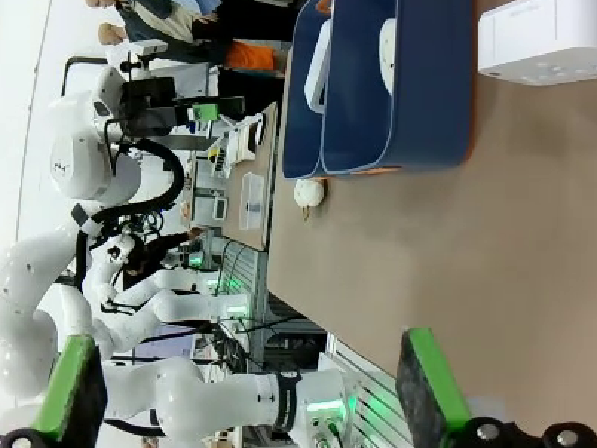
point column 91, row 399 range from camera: 12.6 cm
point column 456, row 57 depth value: 49.7 cm
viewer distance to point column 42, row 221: 474.0 cm
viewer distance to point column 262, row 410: 106.4 cm
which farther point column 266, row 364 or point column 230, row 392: Point column 266, row 364
